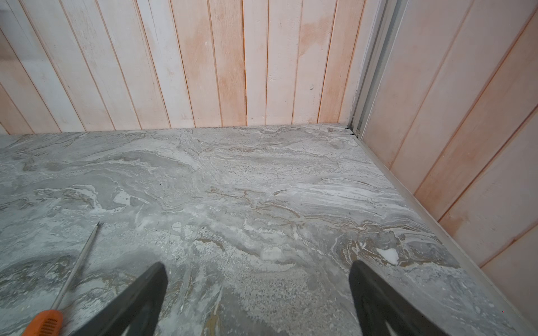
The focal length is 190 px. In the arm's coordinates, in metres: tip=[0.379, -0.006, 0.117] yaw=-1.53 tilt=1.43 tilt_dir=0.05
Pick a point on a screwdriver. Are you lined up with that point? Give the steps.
Screwdriver: pixel (45, 324)
Where the gripper would land if lowered straight down: below the picture
Error right in the picture ≈ -0.177 m
Error up in the picture ≈ 0.009 m
Picture right, in the arm's axes = (cos(yaw), sin(yaw)) = (cos(-1.53), sin(-1.53)) = (0.041, -0.999)
Picture up, in the arm's axes = (-sin(yaw), cos(yaw)) = (0.999, 0.041)
Move = error right × picture right + error up × picture up = -0.177 × (0.041, -0.999) + 0.009 × (0.999, 0.041) = (0.002, 0.177) m
Goal = tip + move = (0.379, -0.006) + (0.002, 0.177) = (0.381, 0.171) m
Distance to move = √(0.002² + 0.177²) = 0.177 m
Lined up (within 0.02 m)? 0.177 ≥ 0.02, so no
